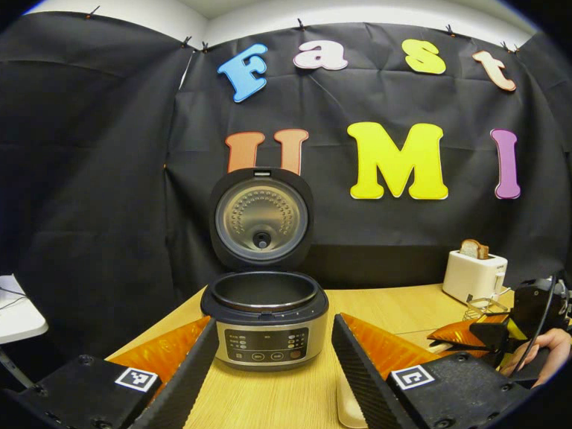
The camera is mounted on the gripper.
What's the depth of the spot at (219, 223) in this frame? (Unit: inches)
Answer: about 18.5 in
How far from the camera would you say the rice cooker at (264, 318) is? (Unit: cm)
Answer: about 28.9 cm
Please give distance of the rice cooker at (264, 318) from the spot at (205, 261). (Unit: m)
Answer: about 0.656 m
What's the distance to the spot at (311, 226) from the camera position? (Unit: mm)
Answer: about 478 mm
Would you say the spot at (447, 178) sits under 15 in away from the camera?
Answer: nope
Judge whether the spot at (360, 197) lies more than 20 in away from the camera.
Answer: yep
